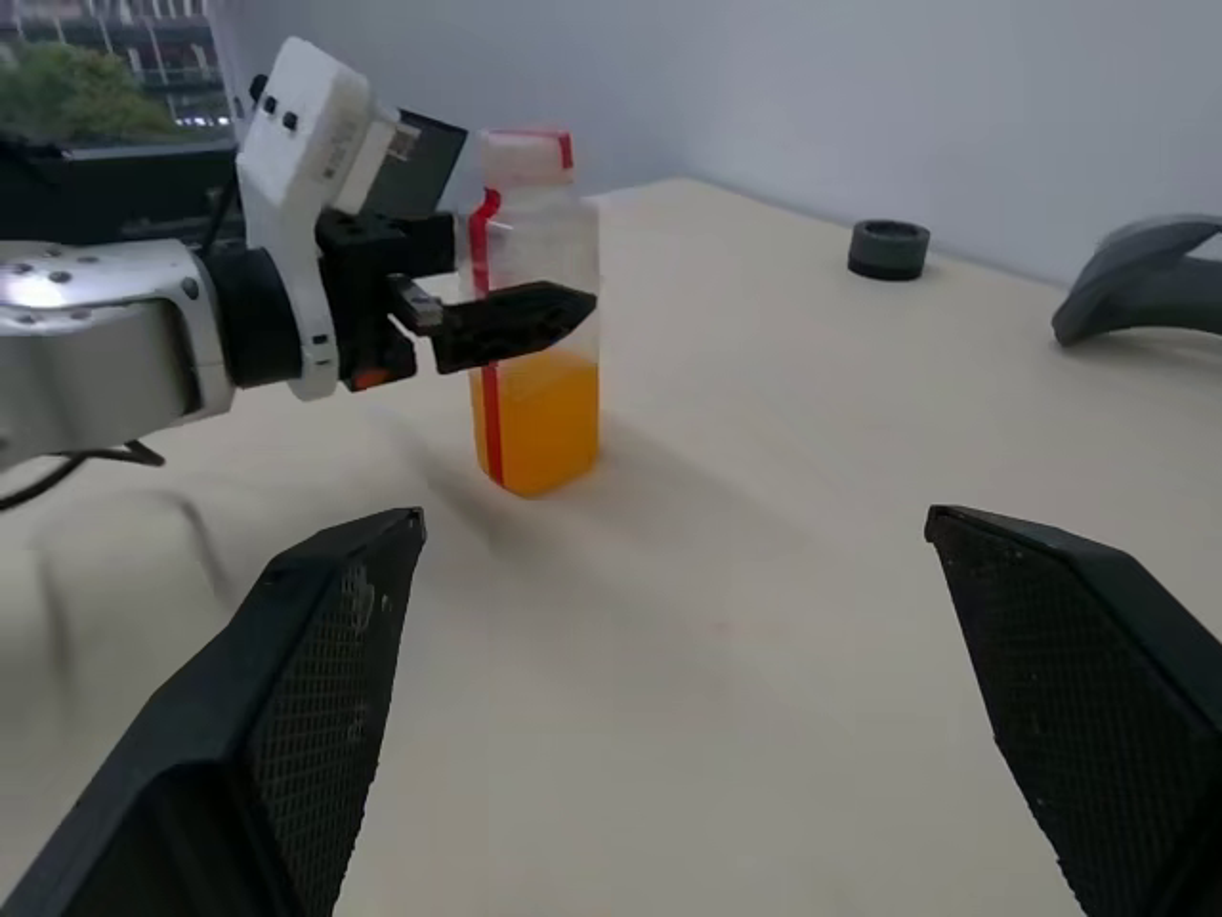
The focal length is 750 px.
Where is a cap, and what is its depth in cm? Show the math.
Location: (516, 157)
Edge pixels: (526, 130), (526, 186)
Size in pixels = 186 − 130 = 56 px
Actual size ≈ 2.3 cm
Depth = focal length × actual size ÷ size in pixels = 750 × 2.3 ÷ 56 = 30.8 cm
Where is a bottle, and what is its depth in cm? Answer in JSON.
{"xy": [531, 230], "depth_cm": 31.9}
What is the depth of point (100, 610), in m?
0.30
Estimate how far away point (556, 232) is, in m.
0.33
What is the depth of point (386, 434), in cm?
42.1
